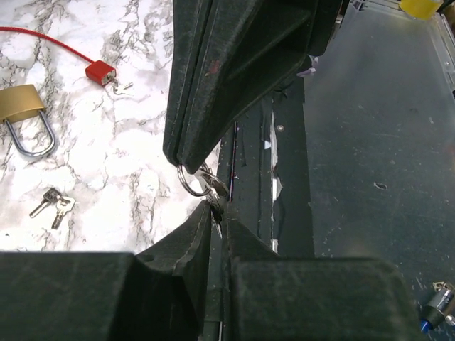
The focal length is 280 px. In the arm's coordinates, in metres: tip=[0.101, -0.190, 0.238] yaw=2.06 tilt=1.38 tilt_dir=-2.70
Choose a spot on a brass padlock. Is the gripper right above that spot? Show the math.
Brass padlock: pixel (21, 103)
Spot straight below the gripper: (187, 275)
Error right in the picture ~ -0.240 m
Error up in the picture ~ 0.209 m
Picture right, in the arm's axes = (cos(yaw), sin(yaw)) = (cos(2.06), sin(2.06)) = (-0.470, 0.883)
Picture up, in the arm's axes = (-sin(yaw), cos(yaw)) = (-0.883, -0.470)
Move = error right * picture right + error up * picture up = -0.240 * (-0.470, 0.883) + 0.209 * (-0.883, -0.470) = (-0.072, -0.310) m
Target = tip + move = (0.101, -0.190) + (-0.072, -0.310) = (0.029, -0.500) m
Distance to move = sqrt((-0.072)**2 + (-0.310)**2) = 0.318 m
Lined up (within 0.02 m)? 0.318 >= 0.02, so no
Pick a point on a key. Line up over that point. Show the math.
Key: pixel (52, 195)
Spot straight below the gripper: (187, 275)
Error right in the picture ~ -0.173 m
Error up in the picture ~ 0.088 m
Picture right, in the arm's axes = (cos(yaw), sin(yaw)) = (cos(2.06), sin(2.06)) = (-0.470, 0.883)
Picture up, in the arm's axes = (-sin(yaw), cos(yaw)) = (-0.883, -0.470)
Move = error right * picture right + error up * picture up = -0.173 * (-0.470, 0.883) + 0.088 * (-0.883, -0.470) = (0.004, -0.194) m
Target = tip + move = (0.101, -0.190) + (0.004, -0.194) = (0.105, -0.384) m
Distance to move = sqrt(0.004**2 + (-0.194)**2) = 0.194 m
Lined up already (within 0.02 m)? 0.194 >= 0.02, so no
